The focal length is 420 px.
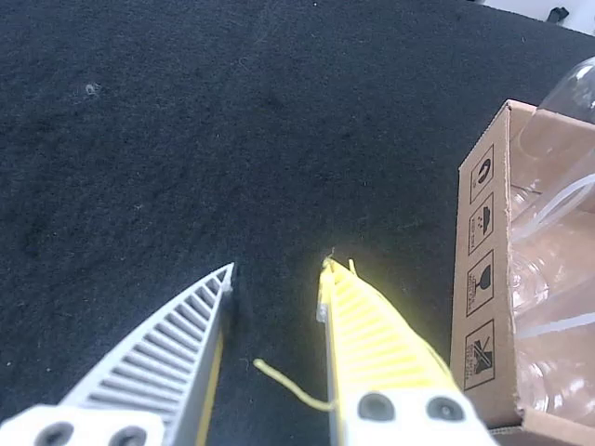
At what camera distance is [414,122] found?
0.795 feet

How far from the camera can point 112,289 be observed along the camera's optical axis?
170mm

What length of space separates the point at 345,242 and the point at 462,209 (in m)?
0.06

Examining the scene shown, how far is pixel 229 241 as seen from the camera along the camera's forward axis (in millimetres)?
187

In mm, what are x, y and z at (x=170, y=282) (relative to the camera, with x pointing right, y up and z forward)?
(-51, -24, 173)

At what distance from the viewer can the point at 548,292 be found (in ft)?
0.59

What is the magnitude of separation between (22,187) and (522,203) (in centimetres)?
23.9

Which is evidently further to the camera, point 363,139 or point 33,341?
point 363,139

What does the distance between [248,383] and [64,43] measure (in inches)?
9.47

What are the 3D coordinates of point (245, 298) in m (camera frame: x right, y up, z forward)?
(-0.020, -0.031, 0.172)

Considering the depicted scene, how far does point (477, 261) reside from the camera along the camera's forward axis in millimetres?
167

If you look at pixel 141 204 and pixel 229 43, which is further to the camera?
pixel 229 43

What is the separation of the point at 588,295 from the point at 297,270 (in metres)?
0.13

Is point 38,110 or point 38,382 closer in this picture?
point 38,382

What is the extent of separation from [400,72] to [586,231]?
0.466 feet

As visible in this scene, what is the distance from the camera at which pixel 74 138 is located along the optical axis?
217mm

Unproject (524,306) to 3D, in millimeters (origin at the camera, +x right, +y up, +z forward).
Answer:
(98, -35, 180)

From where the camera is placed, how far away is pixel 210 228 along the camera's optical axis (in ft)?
0.62

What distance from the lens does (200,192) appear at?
20.2 cm

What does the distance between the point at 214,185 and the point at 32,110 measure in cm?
11.3

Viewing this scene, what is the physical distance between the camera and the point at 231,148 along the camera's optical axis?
0.22 m
